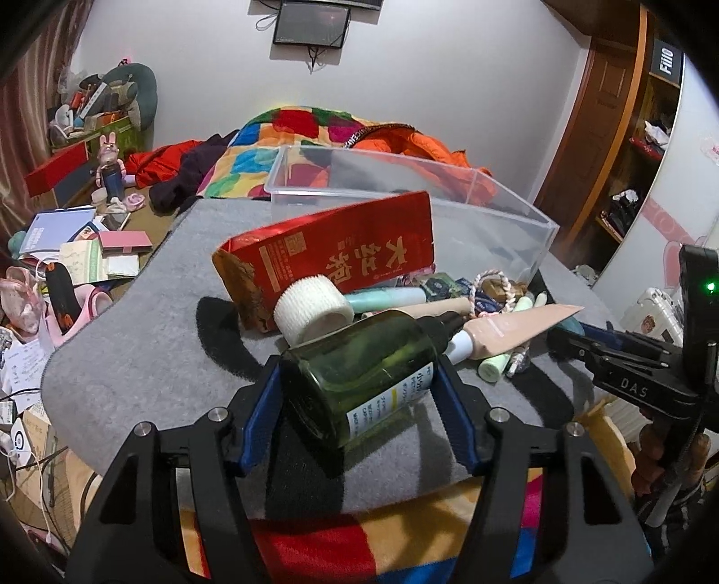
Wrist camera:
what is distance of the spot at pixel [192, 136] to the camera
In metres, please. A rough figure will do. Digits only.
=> 1.34
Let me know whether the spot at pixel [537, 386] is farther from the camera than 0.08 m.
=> Yes
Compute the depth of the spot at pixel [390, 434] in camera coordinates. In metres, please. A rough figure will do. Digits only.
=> 0.12
